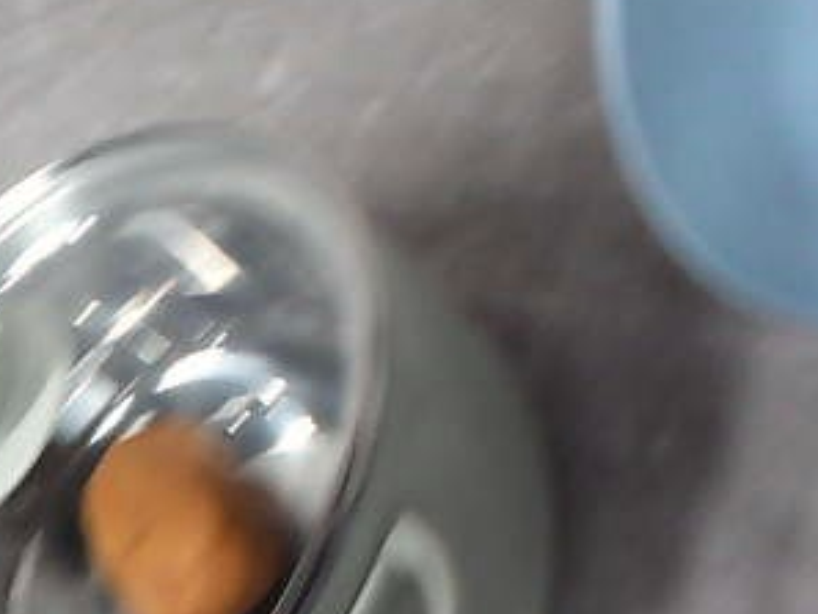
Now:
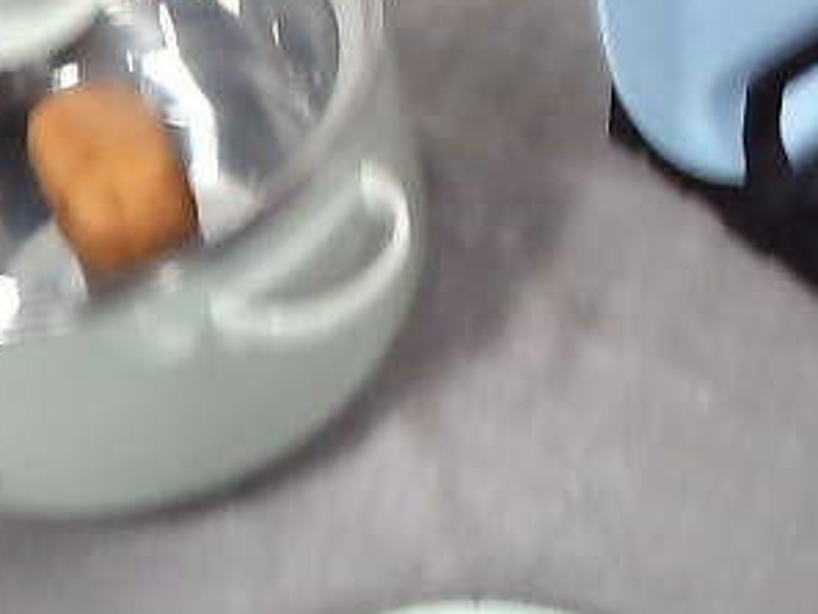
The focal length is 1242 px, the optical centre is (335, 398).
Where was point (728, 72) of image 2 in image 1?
out of view
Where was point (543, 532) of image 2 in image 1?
out of view
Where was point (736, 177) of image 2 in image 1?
out of view
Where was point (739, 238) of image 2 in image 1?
out of view
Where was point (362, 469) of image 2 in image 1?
out of view
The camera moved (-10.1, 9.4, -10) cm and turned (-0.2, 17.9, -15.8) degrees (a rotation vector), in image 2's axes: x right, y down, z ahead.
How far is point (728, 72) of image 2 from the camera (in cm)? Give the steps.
In image 1: out of view, so can't triangulate
Estimated depth ≈ 49.4 cm
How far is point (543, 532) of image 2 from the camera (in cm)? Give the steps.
In image 1: out of view, so can't triangulate
Estimated depth ≈ 45.1 cm
